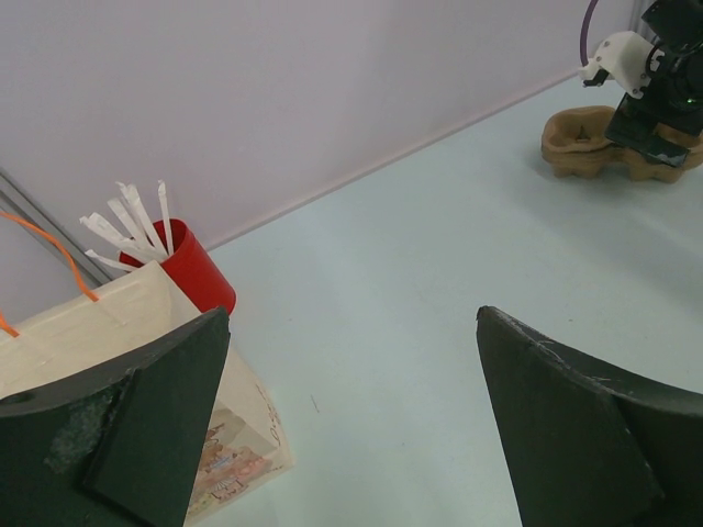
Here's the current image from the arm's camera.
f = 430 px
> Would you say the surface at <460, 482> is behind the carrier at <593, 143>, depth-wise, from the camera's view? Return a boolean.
False
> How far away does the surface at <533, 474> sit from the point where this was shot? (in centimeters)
10.3
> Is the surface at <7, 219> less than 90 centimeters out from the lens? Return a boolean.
True
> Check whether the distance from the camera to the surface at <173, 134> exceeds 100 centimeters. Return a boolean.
False
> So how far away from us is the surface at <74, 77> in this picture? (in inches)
22.9
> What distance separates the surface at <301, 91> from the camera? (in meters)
0.708
